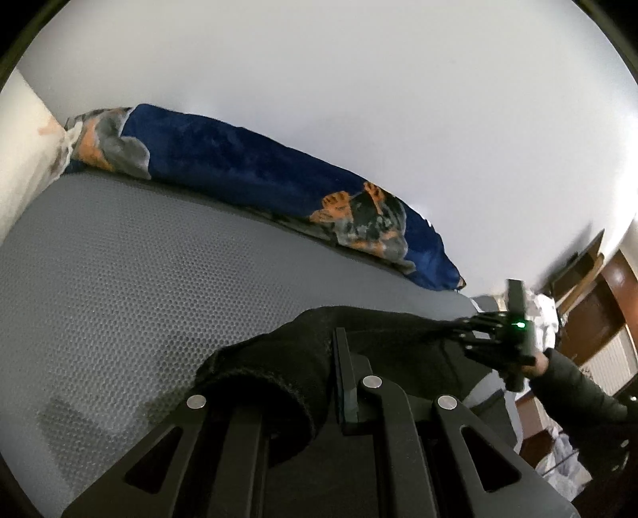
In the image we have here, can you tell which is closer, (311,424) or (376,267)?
(311,424)

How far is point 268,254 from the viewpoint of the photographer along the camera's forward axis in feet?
1.068

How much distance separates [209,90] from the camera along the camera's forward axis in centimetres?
26.6

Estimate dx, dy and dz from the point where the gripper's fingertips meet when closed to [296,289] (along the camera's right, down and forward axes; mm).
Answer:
(-29, -10, 184)

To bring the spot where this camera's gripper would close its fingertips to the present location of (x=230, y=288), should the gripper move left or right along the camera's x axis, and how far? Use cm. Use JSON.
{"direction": "left", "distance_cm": 9.6}

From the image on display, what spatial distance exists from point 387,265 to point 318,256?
198 millimetres

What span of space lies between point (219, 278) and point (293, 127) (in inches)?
10.40

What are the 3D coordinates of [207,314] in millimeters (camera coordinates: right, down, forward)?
(-108, 43, 220)

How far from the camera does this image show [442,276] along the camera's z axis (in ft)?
1.956

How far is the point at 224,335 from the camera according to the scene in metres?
0.218

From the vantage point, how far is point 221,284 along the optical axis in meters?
0.252

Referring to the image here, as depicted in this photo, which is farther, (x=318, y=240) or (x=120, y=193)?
(x=318, y=240)

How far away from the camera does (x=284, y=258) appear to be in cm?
34.0

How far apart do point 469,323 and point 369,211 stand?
0.258 m

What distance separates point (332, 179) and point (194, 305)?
263mm

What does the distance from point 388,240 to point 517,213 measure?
54.4 centimetres

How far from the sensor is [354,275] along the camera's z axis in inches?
16.44

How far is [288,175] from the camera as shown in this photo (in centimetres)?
31.9

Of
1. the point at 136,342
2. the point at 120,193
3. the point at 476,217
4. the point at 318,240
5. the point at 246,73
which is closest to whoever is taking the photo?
the point at 136,342

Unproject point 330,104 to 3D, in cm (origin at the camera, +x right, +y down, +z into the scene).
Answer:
(1.9, -26.4, 32.8)

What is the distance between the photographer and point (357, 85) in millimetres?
307

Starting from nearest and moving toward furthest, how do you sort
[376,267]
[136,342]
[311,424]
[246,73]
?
[311,424]
[136,342]
[246,73]
[376,267]

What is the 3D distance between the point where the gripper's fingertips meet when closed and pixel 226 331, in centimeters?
13.0

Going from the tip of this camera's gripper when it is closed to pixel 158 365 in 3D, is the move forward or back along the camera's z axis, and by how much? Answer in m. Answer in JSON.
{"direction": "forward", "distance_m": 0.030}

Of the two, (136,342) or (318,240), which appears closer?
(136,342)

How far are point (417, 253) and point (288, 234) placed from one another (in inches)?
10.74

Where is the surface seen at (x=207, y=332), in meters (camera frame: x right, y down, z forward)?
(-0.105, 0.059, 0.209)
